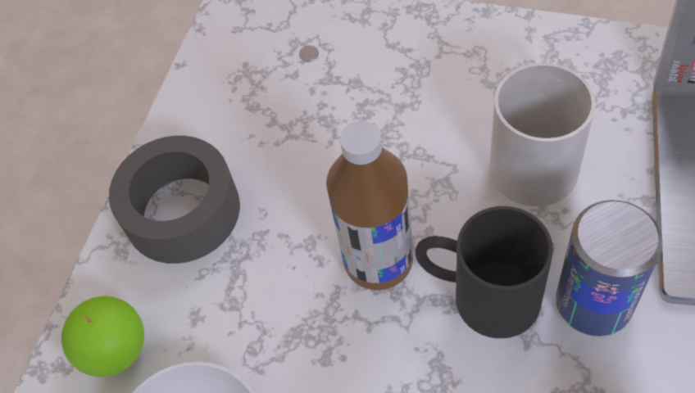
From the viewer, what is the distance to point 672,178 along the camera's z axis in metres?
0.789

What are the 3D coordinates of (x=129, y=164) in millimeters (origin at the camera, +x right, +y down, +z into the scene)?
(-207, -31, 814)

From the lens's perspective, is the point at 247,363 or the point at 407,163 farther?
the point at 407,163

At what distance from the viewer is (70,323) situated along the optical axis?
0.719m

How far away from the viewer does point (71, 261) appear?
5.204 ft

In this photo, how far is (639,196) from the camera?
2.612ft

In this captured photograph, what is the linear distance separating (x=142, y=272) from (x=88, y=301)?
83mm

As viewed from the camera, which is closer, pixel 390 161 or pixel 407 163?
pixel 390 161

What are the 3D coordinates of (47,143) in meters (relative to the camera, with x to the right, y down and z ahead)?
(-0.608, -0.107, 1.737)

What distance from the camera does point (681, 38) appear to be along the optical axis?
31.17 inches

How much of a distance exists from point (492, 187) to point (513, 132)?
10.6cm

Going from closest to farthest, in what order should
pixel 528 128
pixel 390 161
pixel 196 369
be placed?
pixel 390 161 < pixel 196 369 < pixel 528 128

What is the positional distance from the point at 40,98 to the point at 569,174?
4.418 feet

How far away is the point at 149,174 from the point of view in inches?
32.63

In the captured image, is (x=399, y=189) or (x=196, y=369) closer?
(x=399, y=189)

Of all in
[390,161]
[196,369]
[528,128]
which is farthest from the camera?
[528,128]

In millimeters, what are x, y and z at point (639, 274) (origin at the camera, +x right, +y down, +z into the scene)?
(214, 57, 630)

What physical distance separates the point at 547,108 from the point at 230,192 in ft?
1.002

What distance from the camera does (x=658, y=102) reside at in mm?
834

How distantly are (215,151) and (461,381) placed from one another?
310 mm

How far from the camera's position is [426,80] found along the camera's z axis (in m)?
0.892

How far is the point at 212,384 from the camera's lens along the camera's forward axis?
71.7cm

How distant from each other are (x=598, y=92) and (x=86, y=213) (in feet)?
3.572
